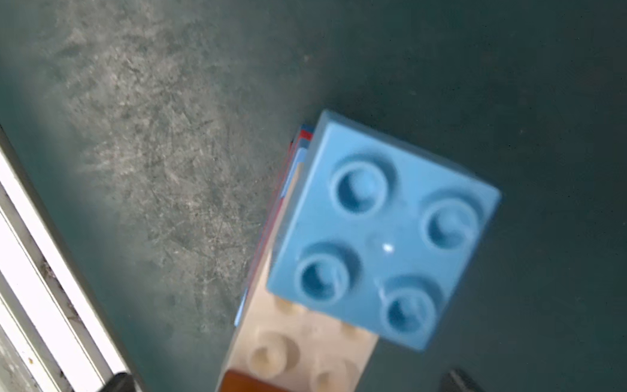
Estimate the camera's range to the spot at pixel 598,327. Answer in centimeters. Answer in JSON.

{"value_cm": 26.4}

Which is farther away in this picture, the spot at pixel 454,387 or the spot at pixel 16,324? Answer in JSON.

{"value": "spot at pixel 16,324"}

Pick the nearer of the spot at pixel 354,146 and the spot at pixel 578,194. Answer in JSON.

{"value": "spot at pixel 354,146"}

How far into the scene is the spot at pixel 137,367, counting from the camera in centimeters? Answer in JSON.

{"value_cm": 25.7}

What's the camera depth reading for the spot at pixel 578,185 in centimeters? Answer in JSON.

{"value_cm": 24.2}

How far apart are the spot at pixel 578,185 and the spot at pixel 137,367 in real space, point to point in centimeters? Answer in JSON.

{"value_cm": 28.4}

